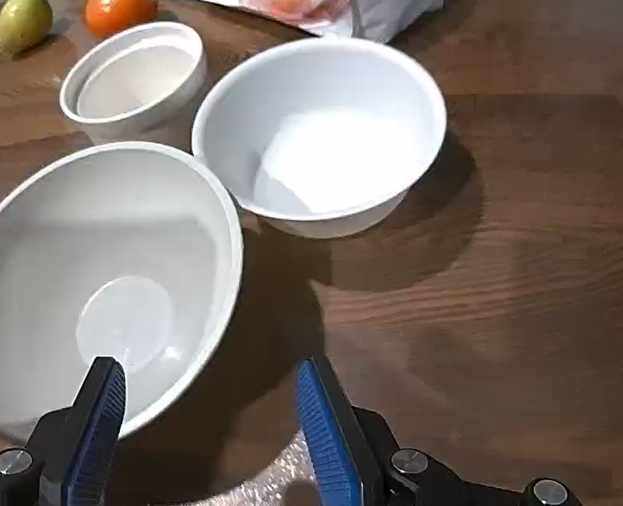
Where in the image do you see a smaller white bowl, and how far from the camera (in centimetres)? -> 322,133, 27 cm
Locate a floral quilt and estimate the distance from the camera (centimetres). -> floral quilt not visible
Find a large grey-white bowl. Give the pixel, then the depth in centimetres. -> 99,280, 23 cm
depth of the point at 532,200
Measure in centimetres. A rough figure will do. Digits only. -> 23
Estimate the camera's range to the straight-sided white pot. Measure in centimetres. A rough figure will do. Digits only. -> 27
